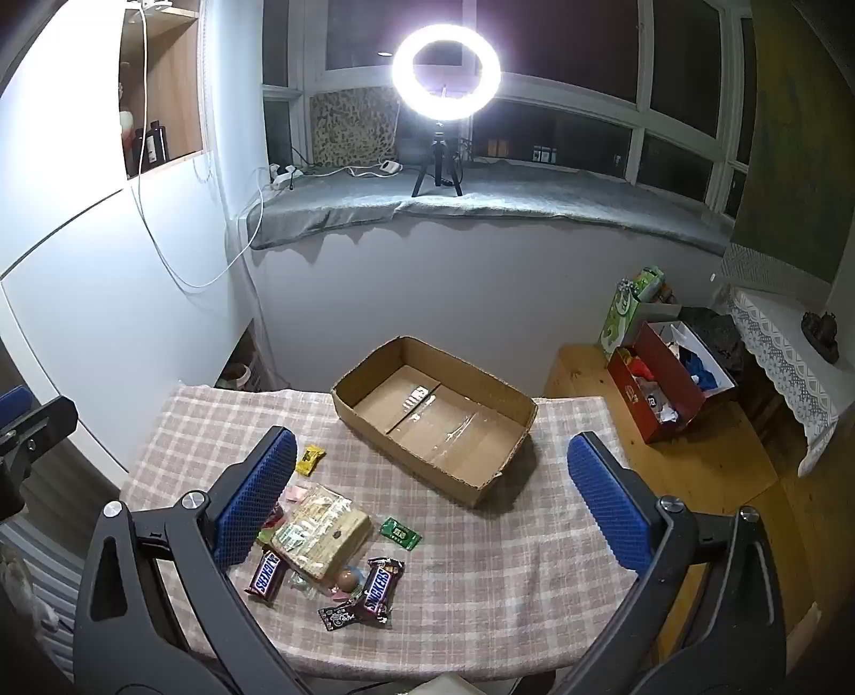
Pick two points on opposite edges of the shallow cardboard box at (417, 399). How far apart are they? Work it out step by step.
Actual size ≈ 26.8 cm
Endpoints: (361, 362), (509, 460)
Apparent size = sqrt((509 - 361)^2 + (460 - 362)^2) = 178 px
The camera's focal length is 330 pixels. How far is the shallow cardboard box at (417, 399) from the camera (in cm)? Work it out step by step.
Distance from the camera = focal length * actual size / apparent size = 330 * 26.8 / 178 = 49.7 cm
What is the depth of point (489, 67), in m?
0.603
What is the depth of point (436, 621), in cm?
26.2
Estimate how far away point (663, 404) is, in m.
0.711
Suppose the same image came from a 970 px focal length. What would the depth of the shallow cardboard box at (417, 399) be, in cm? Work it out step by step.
Distance from the camera = focal length * actual size / apparent size = 970 * 26.8 / 178 = 146.0 cm
